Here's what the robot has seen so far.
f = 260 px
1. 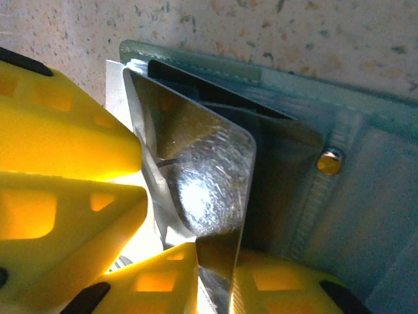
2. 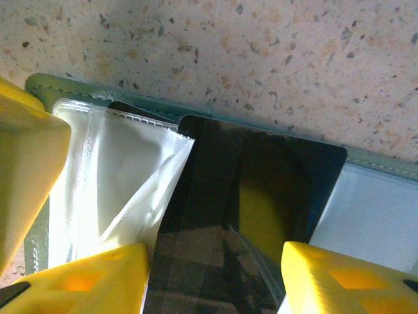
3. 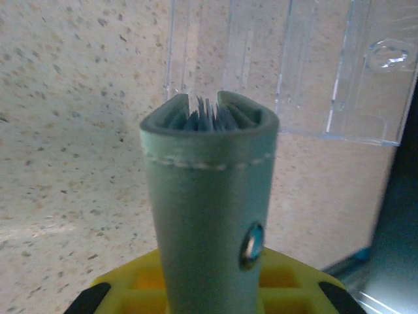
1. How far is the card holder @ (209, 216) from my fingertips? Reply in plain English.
Straight-line range from the fingertips to the card holder @ (209, 216): 5.2 cm.
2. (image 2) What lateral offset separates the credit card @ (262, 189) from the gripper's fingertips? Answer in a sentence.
The lateral shift required before the jaws line up with the credit card @ (262, 189) is 1.6 cm to the right.
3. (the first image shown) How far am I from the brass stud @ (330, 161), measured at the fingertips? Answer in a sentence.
Measured at the fingertips, my distance to the brass stud @ (330, 161) is 5.4 cm.
